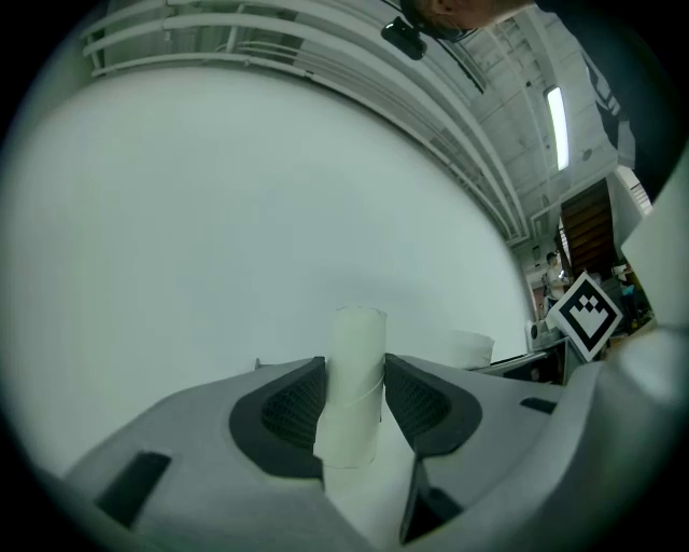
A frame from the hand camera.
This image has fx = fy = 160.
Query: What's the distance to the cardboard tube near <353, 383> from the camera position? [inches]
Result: 4.0 in
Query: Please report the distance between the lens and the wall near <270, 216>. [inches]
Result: 11.0 in
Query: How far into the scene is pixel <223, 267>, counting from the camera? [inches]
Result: 8.4 in
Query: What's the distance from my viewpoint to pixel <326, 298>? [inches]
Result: 11.1 in
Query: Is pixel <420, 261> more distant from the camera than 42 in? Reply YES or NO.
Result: NO
